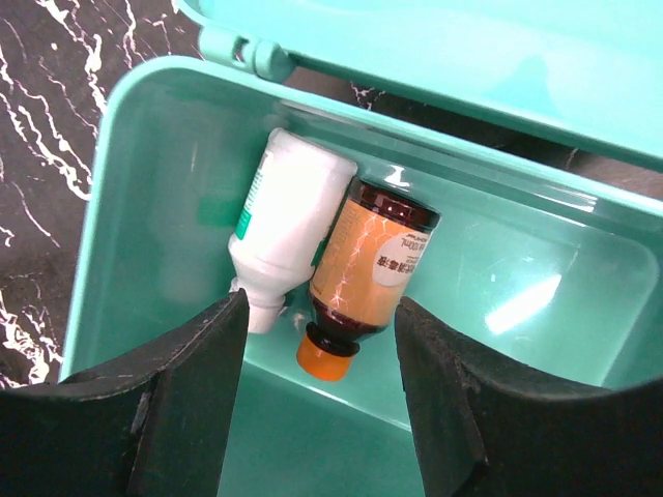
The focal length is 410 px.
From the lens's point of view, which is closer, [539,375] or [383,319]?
[539,375]

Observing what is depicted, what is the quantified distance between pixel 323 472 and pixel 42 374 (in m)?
0.231

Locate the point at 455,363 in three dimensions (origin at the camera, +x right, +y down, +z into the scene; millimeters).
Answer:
(27, 23, 82)

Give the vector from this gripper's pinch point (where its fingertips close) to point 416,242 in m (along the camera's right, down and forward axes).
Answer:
(0.043, -0.023, 0.030)

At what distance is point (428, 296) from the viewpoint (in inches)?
8.57

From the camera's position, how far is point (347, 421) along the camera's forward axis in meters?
0.232

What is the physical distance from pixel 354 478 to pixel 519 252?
13.9 centimetres

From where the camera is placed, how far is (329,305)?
0.187m

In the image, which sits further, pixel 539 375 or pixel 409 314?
pixel 409 314

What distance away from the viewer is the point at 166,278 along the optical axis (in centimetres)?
15.7

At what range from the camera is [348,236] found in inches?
7.17

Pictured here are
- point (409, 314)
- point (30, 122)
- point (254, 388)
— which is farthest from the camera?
point (30, 122)

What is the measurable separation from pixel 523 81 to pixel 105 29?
9.60 inches

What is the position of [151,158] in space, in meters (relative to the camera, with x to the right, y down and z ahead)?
(-0.055, -0.029, 0.129)

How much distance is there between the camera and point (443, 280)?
214mm

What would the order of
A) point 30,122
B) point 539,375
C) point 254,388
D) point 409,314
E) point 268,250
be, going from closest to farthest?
1. point 539,375
2. point 409,314
3. point 268,250
4. point 254,388
5. point 30,122

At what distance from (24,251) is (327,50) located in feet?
0.910

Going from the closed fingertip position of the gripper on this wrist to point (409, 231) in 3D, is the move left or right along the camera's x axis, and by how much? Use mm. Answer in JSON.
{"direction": "right", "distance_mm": 39}

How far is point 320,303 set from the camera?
190 millimetres

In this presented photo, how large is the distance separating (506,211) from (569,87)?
11.2 cm

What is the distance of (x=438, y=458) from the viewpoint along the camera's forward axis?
9.1 cm

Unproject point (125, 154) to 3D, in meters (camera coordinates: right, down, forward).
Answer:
(-0.058, -0.028, 0.119)

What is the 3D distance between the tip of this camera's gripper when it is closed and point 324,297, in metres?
0.039

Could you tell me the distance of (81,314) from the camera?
124 mm

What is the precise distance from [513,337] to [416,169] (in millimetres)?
101

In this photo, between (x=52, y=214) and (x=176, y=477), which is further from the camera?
(x=52, y=214)

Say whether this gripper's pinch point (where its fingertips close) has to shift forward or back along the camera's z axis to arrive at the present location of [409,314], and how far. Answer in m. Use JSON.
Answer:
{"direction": "back", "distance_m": 0.028}
